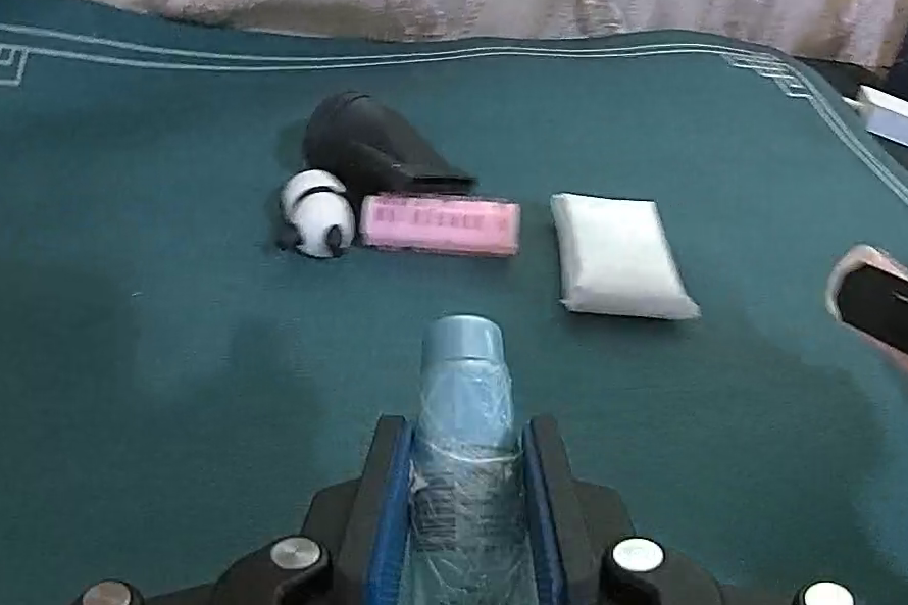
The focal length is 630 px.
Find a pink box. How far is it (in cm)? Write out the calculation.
Location: (444, 223)
Endpoints: (362, 220), (518, 229)
Apparent size = √((518 - 362)² + (229 - 220)²) = 156 px
Physical size ≈ 7.2 cm
Depth = focal length × physical size / apparent size = 630 × 7.2 / 156 = 29.1 cm
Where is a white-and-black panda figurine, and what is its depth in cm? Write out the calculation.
Location: (318, 219)
Endpoints: (281, 213), (354, 215)
Apparent size = √((354 - 281)² + (215 - 213)²) = 73 px
Physical size ≈ 3.5 cm
Depth = focal length × physical size / apparent size = 630 × 3.5 / 73 = 30.2 cm
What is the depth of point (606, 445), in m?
0.226
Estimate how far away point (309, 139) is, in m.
0.316
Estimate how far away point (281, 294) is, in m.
0.272
